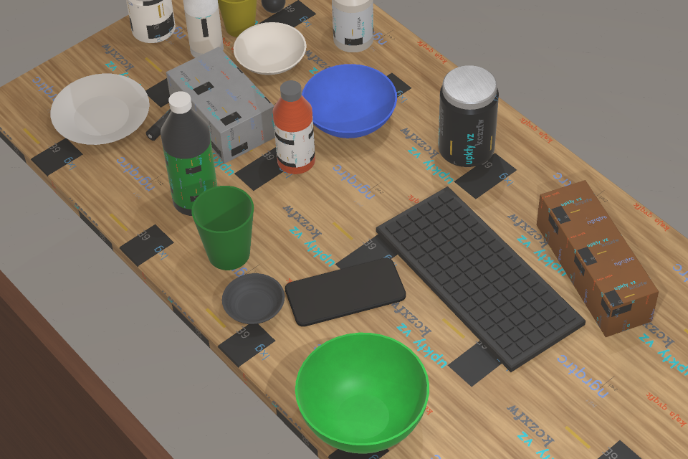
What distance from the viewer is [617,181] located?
3012mm

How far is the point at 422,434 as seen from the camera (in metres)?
1.904

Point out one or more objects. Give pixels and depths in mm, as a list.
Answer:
- bottle [294, 130]: 2122 mm
- bowl [362, 391]: 1942 mm

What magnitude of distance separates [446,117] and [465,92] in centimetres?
4.9

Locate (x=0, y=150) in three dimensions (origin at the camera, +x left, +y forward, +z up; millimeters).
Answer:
(723, 3114, 165)

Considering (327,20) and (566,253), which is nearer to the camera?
(566,253)

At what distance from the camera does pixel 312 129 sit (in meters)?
2.154

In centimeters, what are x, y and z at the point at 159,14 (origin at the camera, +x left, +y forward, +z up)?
(29.1, 233.5, 33.9)

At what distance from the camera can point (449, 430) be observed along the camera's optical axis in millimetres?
1907

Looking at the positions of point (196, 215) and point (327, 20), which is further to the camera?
point (327, 20)

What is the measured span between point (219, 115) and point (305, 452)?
72.8 cm

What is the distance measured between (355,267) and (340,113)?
303 millimetres

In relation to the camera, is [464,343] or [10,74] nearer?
[464,343]

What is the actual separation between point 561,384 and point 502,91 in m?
1.335

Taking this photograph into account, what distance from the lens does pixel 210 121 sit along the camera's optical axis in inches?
85.66

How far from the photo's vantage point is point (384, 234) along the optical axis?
6.889 ft

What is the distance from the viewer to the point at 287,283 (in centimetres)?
205.6

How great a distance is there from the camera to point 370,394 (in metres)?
1.940
